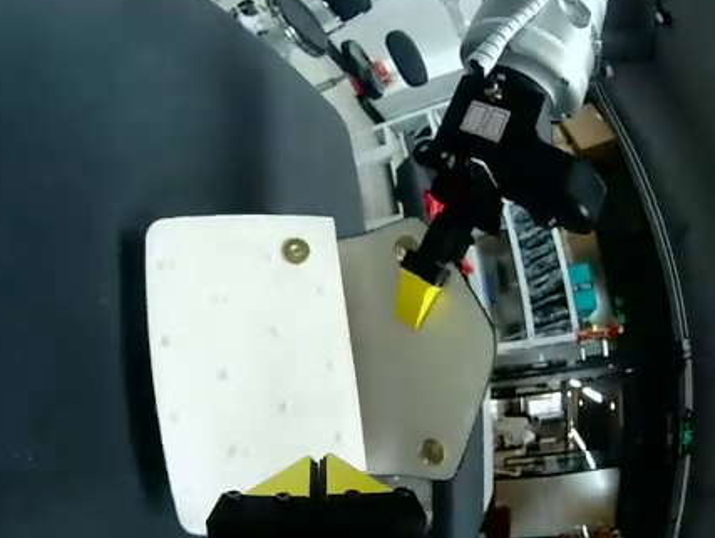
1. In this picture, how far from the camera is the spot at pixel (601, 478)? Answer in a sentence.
The distance between the lens and the spot at pixel (601, 478) is 315.1cm.
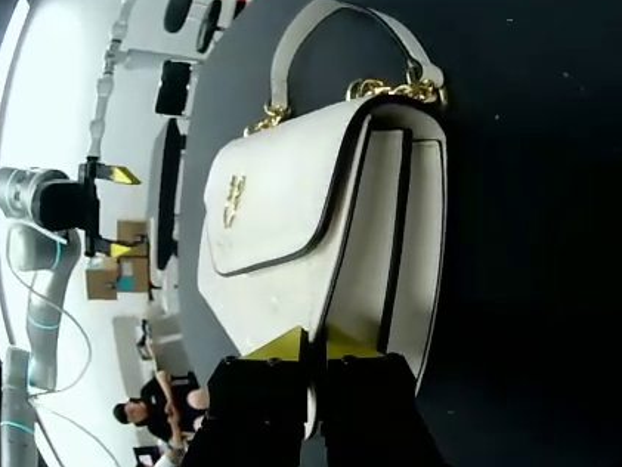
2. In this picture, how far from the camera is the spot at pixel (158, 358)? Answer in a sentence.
The distance between the lens and the spot at pixel (158, 358) is 247.3cm.
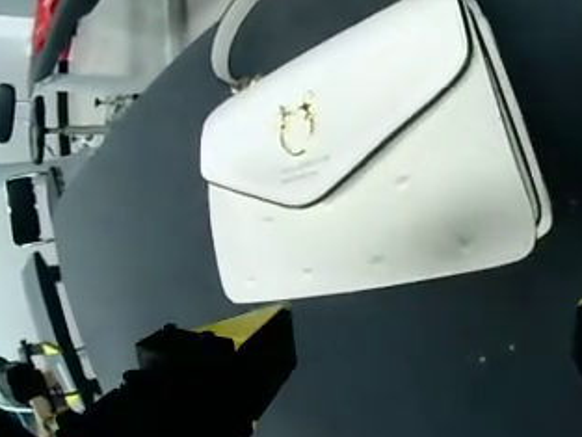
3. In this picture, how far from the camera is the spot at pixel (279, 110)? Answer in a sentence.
The distance between the lens and the spot at pixel (279, 110) is 20.6cm.
